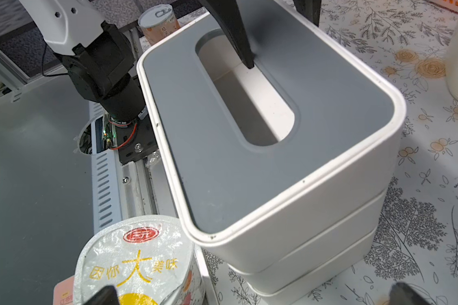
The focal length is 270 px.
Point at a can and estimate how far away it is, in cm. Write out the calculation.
Pixel: (159, 22)
Opposite edges: (142, 31), (174, 13)
Span in the image = √((174 − 142)² + (31 − 13)²) = 37 px
Actual span ≈ 7.3 cm
Depth = focal length × actual span ÷ span in the image = 270 × 7.3 ÷ 37 = 53.3 cm
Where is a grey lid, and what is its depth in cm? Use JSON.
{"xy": [232, 173], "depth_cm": 13.6}
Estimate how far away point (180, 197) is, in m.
0.135
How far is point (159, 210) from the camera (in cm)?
35.4
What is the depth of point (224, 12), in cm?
15.9
